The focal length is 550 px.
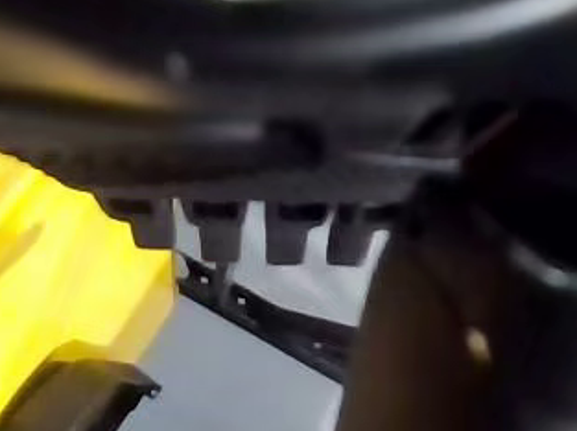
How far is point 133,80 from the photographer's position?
50mm

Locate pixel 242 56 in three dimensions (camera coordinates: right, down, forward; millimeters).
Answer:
(-4, -13, 49)

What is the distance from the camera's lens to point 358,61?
49mm

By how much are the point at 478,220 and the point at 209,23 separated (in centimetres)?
2.9

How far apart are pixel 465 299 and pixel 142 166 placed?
3.9 cm

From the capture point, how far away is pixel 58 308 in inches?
12.18

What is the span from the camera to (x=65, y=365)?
0.350 m

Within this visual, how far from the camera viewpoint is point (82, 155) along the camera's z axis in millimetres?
62

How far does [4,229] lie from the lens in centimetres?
21.2

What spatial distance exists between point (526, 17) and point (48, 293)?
0.941 ft

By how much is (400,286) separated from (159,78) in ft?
0.100

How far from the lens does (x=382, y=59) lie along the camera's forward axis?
49 millimetres

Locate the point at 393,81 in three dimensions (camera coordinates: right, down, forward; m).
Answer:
(0.009, -0.011, 0.050)

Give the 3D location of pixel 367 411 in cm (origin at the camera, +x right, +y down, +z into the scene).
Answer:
(0.9, 2.1, 5.8)

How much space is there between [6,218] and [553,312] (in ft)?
0.694

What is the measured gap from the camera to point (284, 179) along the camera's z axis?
65mm

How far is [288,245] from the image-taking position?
0.358ft
